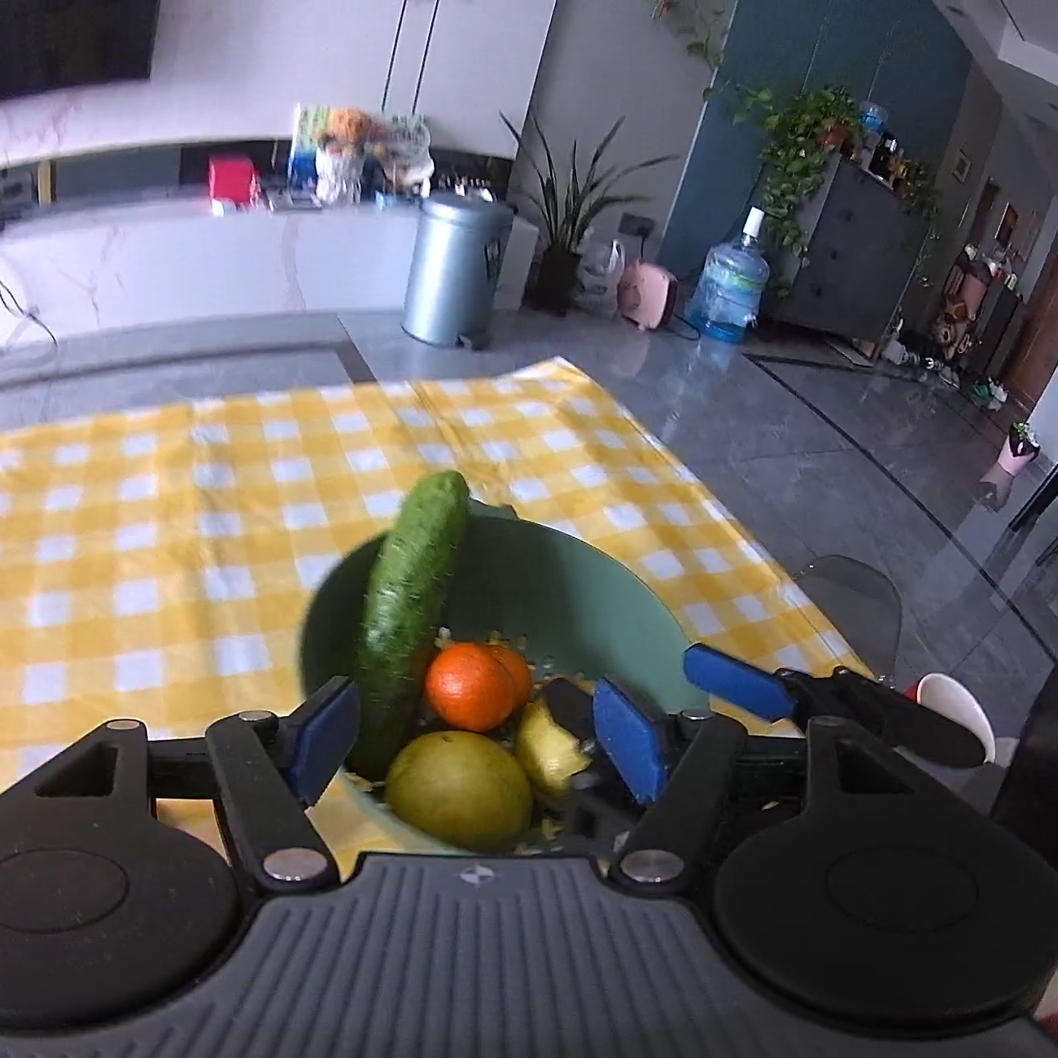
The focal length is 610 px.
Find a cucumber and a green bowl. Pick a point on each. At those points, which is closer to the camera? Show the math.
Cucumber: pixel (412, 574), depth ~ 28.3 cm
Green bowl: pixel (529, 582), depth ~ 35.8 cm
Comparison: 28.3 < 35.8
Closer: cucumber
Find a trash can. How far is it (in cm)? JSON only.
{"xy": [461, 240], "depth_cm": 142.0}
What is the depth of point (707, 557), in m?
0.487
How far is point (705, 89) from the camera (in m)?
1.764
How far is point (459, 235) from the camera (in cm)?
141.4
